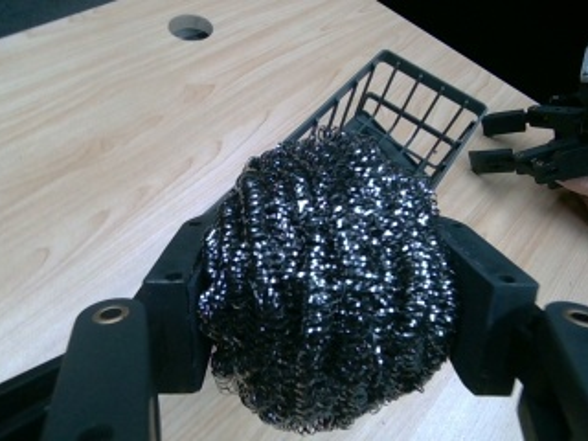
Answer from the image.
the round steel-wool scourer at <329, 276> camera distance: 2.9 inches.
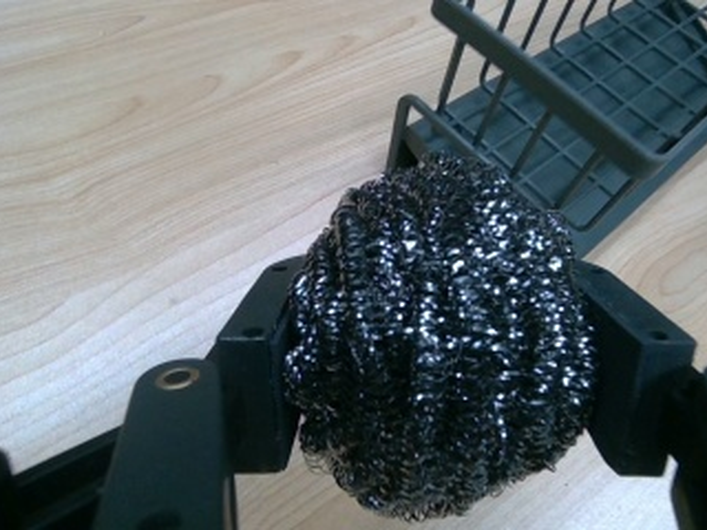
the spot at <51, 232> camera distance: 8.4 inches.
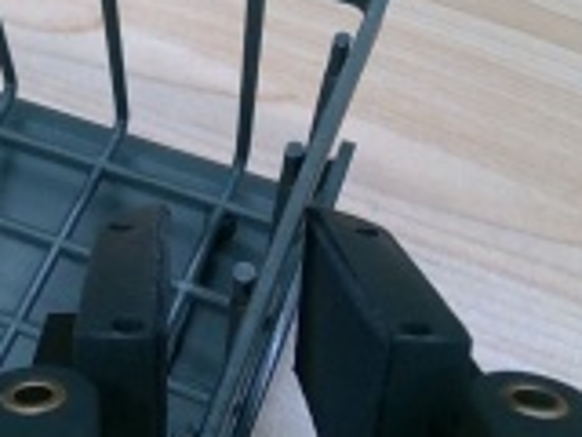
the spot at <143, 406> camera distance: 3.0 inches.
